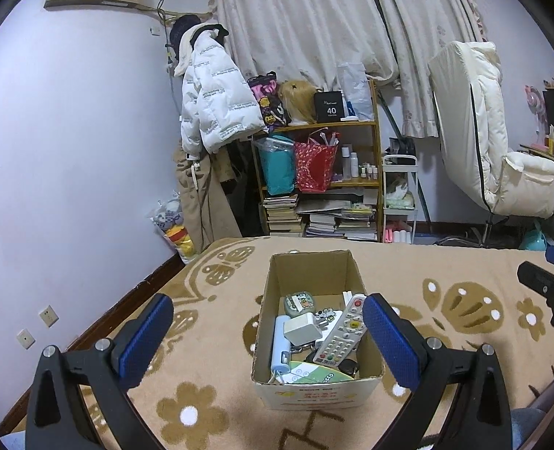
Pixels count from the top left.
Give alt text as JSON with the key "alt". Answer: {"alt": "An open cardboard box of assorted items on a tan flower-patterned bed cover, with a cluttered shelf behind and black gripper fingers at the edges"}
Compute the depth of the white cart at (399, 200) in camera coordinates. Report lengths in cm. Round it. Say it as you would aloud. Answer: one hundred nine centimetres
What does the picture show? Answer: A bedroom seen from a gripper's camera, with an open box of mixed items on a floral-covered bed and a full shelf, hanging coats and curtains behind it.
